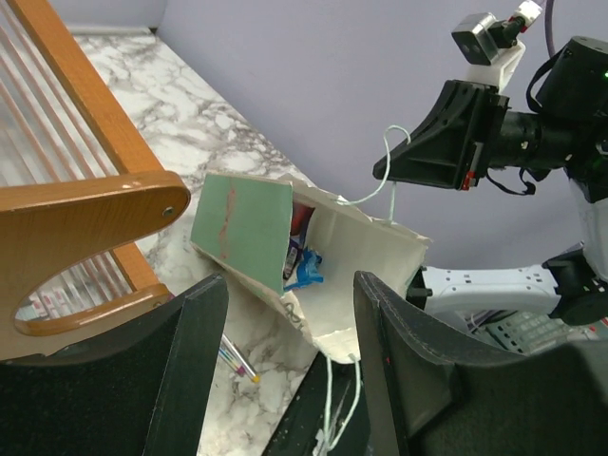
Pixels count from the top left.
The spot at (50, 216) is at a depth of 5.4in.
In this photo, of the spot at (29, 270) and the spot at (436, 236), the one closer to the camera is the spot at (29, 270).
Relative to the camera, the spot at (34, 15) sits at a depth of 8.3in.
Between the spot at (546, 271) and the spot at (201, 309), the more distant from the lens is the spot at (546, 271).
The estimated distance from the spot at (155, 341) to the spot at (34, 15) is 9.1in.
